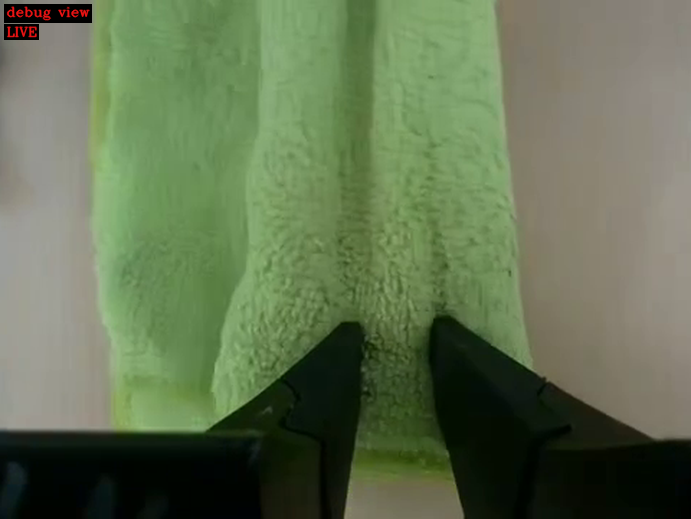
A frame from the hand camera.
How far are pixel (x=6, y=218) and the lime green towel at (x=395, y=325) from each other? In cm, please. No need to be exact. 11 cm.
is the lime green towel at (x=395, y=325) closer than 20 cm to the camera Yes.
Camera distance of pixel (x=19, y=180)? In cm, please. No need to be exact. 13 cm.
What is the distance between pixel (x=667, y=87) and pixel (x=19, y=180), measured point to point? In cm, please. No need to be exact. 17 cm.
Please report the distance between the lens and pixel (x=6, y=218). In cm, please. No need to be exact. 13 cm.
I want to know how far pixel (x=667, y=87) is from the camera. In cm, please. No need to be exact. 10 cm.
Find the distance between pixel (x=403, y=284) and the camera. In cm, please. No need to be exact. 10 cm.
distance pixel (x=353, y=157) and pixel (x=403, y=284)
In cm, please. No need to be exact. 3 cm.
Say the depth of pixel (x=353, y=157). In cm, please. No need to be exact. 11 cm.
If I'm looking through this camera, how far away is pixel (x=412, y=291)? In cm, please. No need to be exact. 10 cm.
